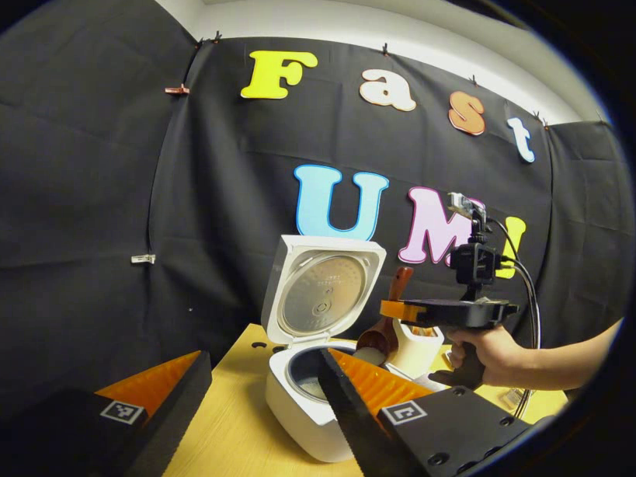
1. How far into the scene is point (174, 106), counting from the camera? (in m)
0.73
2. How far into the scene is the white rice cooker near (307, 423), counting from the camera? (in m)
0.28
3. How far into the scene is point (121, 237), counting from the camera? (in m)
0.61
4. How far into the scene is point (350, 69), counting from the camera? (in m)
0.81
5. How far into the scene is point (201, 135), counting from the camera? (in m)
0.77
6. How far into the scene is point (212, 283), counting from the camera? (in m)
0.83
